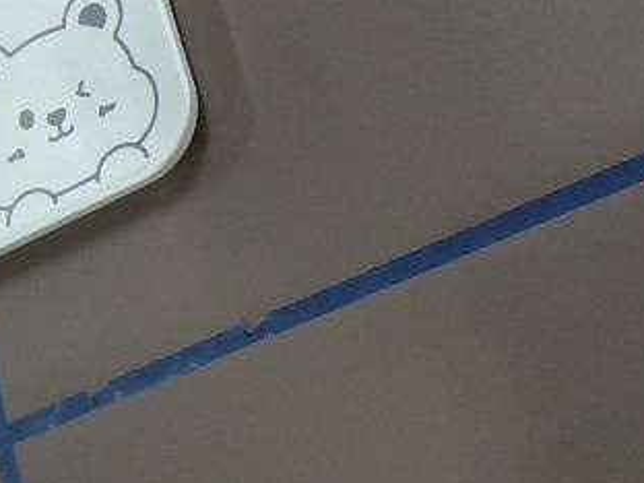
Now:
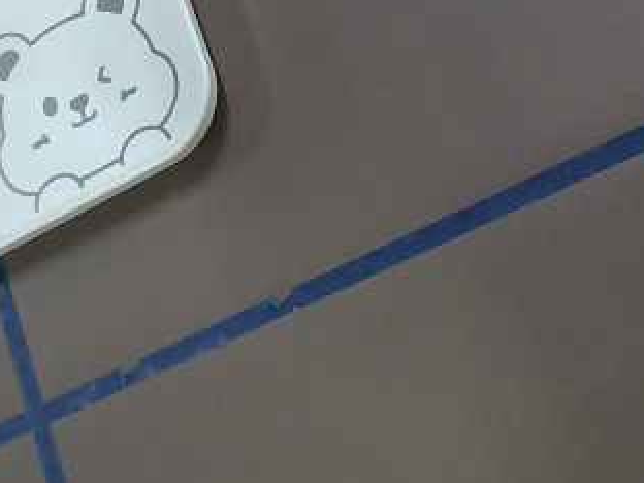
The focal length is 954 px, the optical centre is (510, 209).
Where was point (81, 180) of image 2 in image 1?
[55, 196]
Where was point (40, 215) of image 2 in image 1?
[11, 231]
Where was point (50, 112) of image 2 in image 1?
[26, 125]
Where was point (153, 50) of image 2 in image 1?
[135, 66]
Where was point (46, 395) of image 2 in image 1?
[10, 415]
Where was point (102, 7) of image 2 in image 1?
[84, 20]
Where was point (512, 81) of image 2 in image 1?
[499, 110]
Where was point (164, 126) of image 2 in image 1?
[142, 144]
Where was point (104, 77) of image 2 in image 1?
[83, 92]
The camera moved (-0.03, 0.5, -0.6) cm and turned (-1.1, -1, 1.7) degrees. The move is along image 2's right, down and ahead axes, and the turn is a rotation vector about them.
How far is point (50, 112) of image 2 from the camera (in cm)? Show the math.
Same point in image 1: (26, 125)
Lens distortion: small
With the camera's turn undone = (26, 125) rotated by (1.1, 1, -1.7) degrees = (43, 121)
Disparity in y = 121 - 112 = 9 px, too small to triangulate
Depth: about 44.7 cm
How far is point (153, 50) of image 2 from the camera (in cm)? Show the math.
Same point in image 1: (135, 66)
Lens distortion: small
With the camera's turn undone = (135, 66) rotated by (1.1, 1, -1.7) degrees = (149, 59)
Disparity in y = 59 - 50 = 9 px, too small to triangulate
Depth: about 43.5 cm
